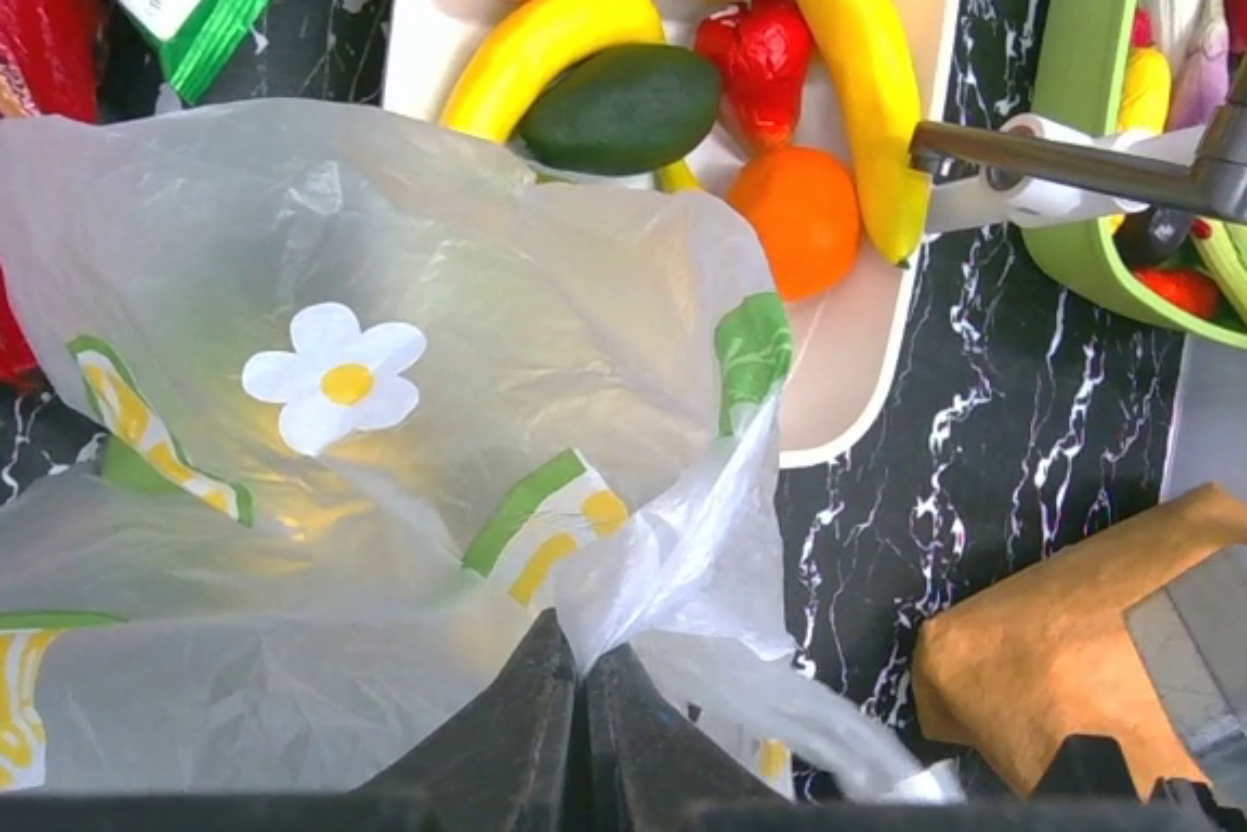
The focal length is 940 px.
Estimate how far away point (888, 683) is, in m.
0.622
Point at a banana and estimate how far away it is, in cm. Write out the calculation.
Location: (895, 211)
Edge pixels: (847, 130), (918, 109)
Span in the image = sqrt((918 - 847)^2 + (130 - 109)^2) = 74 px
True span: about 3.4 cm
Depth = focal length * true span / span in the image = 940 * 3.4 / 74 = 43.2 cm
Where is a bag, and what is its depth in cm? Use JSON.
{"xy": [436, 358], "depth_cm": 21.3}
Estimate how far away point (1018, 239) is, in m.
0.622
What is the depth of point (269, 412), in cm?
22.3
